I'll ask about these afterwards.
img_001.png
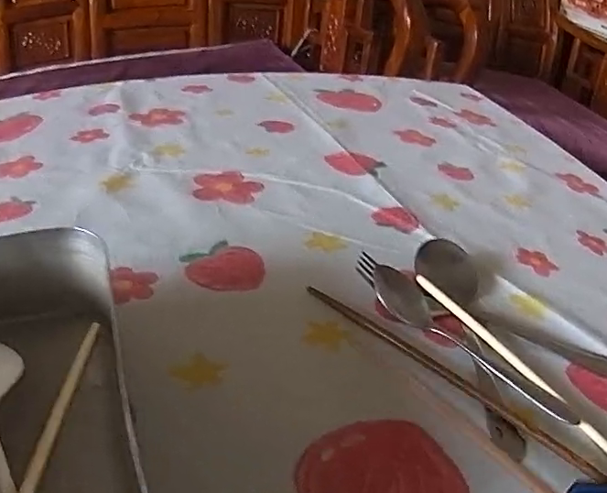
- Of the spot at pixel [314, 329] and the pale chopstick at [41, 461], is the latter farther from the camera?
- nope
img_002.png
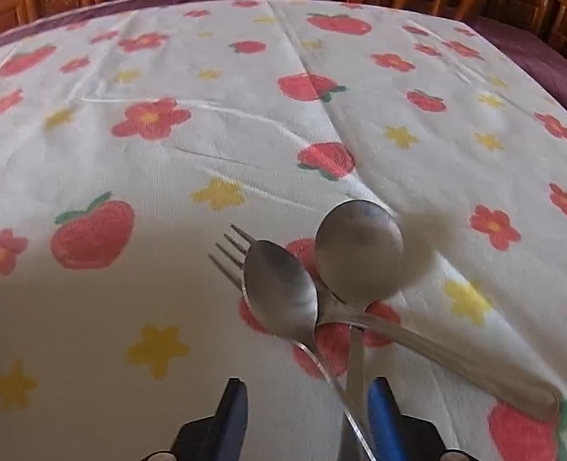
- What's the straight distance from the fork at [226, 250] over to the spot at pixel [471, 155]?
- Somewhere around 0.193 metres.
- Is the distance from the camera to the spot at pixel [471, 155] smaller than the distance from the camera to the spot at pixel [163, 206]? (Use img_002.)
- nope
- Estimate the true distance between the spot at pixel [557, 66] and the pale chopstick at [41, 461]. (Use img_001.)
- My estimate is 1.719 metres.
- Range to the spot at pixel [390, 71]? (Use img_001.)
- 0.888 metres, roughly.
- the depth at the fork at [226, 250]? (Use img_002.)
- 0.186 metres or so.
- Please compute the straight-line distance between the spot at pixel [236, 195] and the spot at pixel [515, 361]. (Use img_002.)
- About 0.169 metres.
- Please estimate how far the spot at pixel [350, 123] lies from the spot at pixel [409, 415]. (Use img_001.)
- Looks like 0.391 metres.
